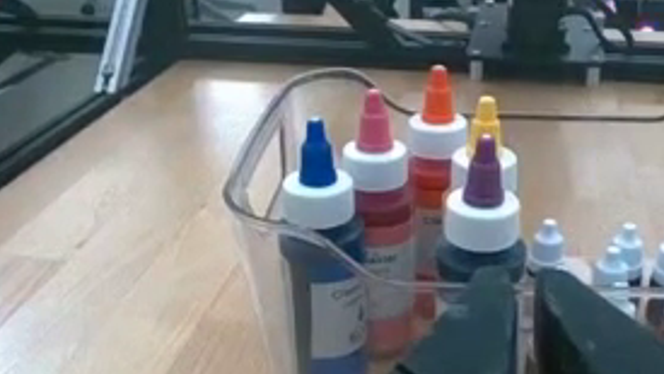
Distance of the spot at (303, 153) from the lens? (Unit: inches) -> 11.9 inches.
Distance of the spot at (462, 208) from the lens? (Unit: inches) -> 11.2 inches.
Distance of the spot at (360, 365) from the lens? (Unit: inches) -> 11.8 inches.
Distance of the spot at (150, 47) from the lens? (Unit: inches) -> 31.7 inches.
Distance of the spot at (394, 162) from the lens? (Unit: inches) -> 12.5 inches.
